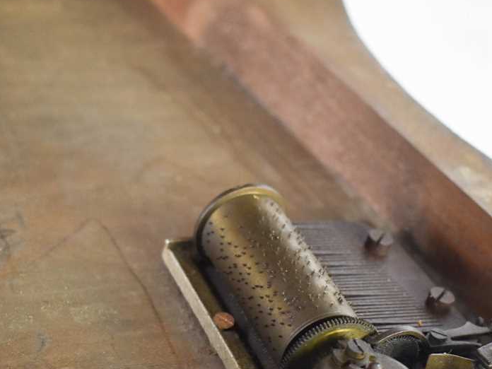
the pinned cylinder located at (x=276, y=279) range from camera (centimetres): 31.9
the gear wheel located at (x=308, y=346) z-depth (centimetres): 30.7
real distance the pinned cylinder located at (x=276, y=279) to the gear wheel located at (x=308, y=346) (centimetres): 1.9
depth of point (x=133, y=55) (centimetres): 43.0
